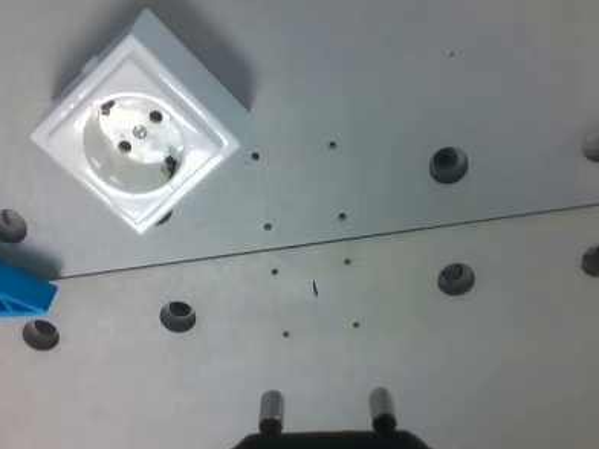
does the camera sit more than 200 millimeters from the white socket at (x=138, y=138)
True or false?

True.

does the camera sit more than 900 millimeters from the grey metal plate at (x=428, y=54)
True or false?

False.

does the camera sit more than 200 millimeters from point (x=560, y=158)
True or false?

True.

does the camera sit more than 200 millimeters from point (x=546, y=300)
True or false?

True.

does the camera sit more than 1000 millimeters from point (x=482, y=211)
True or false?

False.

does the camera sit more than 360 millimeters from point (x=538, y=307)
True or false?

True.

